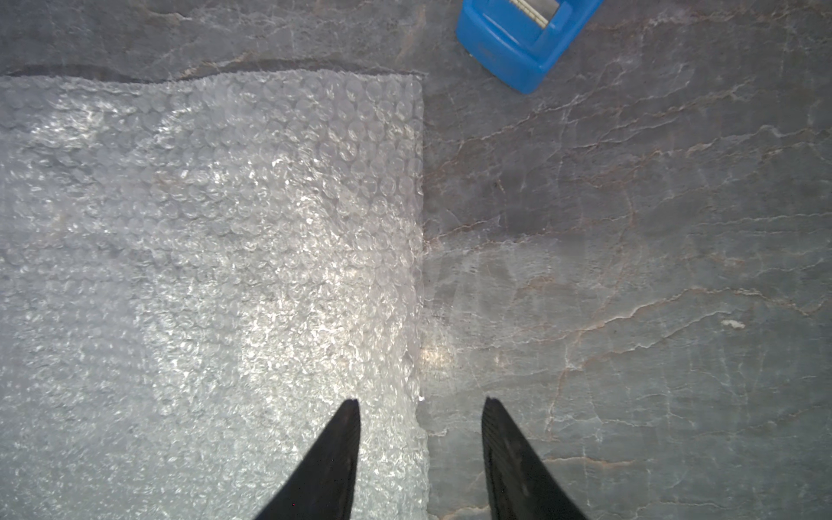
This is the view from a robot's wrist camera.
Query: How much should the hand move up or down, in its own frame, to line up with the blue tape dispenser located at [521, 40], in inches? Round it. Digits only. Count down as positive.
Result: -4
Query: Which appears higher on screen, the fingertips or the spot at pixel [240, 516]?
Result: the fingertips
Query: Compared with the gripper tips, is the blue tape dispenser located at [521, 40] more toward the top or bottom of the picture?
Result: top
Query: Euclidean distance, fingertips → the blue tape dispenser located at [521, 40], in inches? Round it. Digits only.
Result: 6
